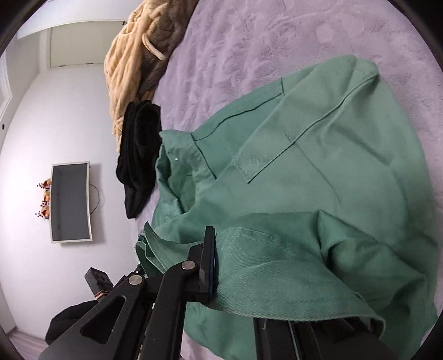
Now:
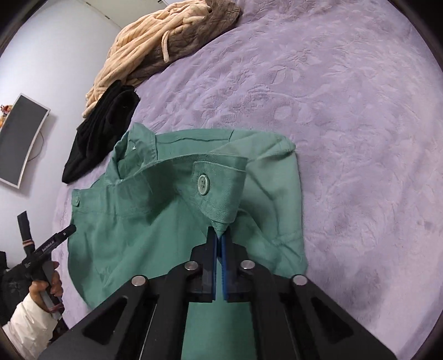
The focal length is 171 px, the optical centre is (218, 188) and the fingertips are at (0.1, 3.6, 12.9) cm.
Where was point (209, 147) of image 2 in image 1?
[262, 114]
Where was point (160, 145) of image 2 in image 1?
[201, 142]
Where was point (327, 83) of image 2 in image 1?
out of view
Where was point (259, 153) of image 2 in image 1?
[341, 93]
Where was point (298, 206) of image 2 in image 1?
[422, 161]
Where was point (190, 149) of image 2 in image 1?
[237, 129]
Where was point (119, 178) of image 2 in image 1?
[176, 198]
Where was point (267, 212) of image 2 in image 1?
[390, 188]
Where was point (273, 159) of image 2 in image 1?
[365, 96]
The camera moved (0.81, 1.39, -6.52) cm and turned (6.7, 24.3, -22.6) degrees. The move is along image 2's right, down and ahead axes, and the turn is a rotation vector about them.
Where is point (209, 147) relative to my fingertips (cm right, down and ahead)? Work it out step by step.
In image 1: (262, 114)
Lens distortion: small
Corrected for the turn = (262, 114) rotated by (-6.7, -24.3, 22.6) degrees = (209, 146)
Disparity in y = 146 - 147 = -1 px, too small to triangulate
Depth by eye: about 20.8 cm
Right of the camera = (x - centre x) * depth / focal length = (209 - 218) * 20.8 / 171 = -1.1 cm
Down from the camera = (y - centre y) * depth / focal length = (147 - 188) * 20.8 / 171 = -5.0 cm
Offset = (right, down, depth) - fingertips = (-1.1, -5.0, 20.8) - (0.1, 3.6, 12.9) = (-1.2, -8.6, 7.9) cm
Would closing now pinch that exact spot? no
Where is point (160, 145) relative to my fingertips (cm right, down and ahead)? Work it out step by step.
In image 1: (201, 142)
Lens distortion: too large to triangulate
Depth by eye: about 25.0 cm
Right of the camera: about -9.0 cm
Down from the camera: about -6.7 cm
Offset = (right, down, depth) - fingertips = (-9.0, -6.7, 25.0) - (0.1, 3.6, 12.9) = (-9.1, -10.3, 12.1) cm
Would closing now pinch that exact spot? no
